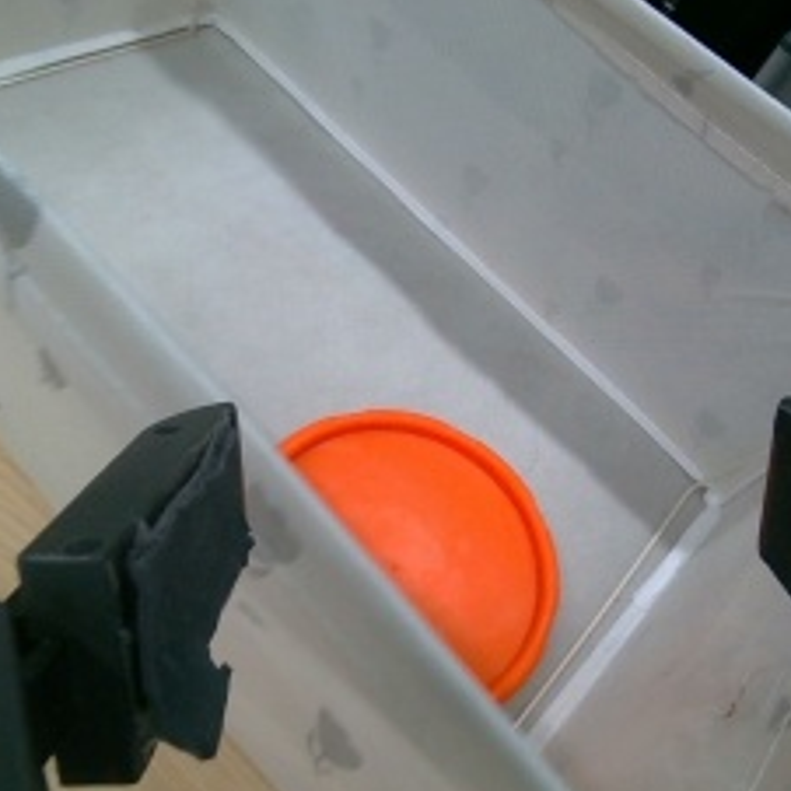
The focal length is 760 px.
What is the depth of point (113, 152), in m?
0.43
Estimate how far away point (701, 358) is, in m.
0.40
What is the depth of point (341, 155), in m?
0.48
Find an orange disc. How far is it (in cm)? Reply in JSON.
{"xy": [425, 495], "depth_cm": 36.0}
